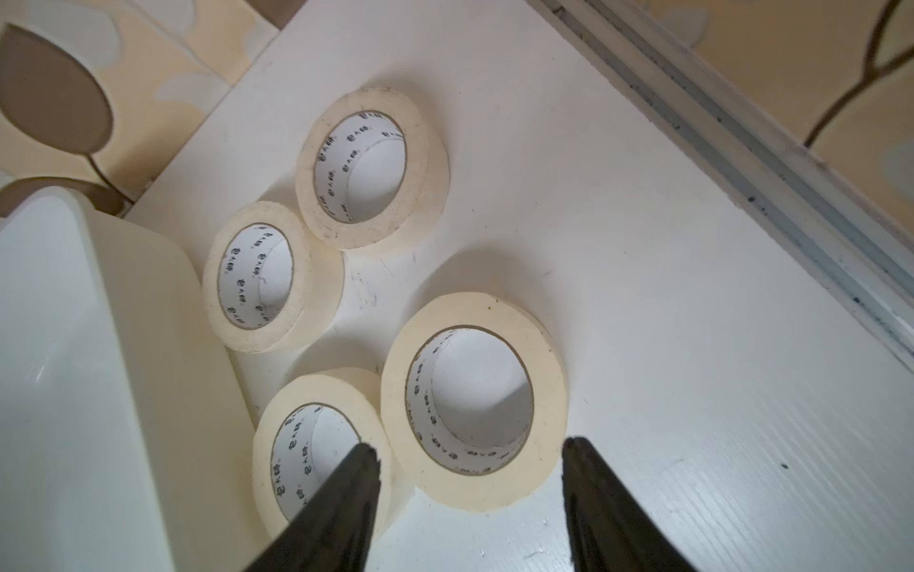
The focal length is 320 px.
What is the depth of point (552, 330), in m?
0.216
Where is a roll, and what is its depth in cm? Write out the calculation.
Location: (471, 477)
Edge pixels: (382, 399), (567, 404)
Span in pixels = sqrt((567 - 382)^2 + (404 - 399)^2) = 185 px
True span ≈ 11.3 cm
Distance from the camera = focal length * true span / span in pixels = 320 * 11.3 / 185 = 19.5 cm
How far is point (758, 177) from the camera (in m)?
0.198
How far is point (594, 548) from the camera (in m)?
0.077
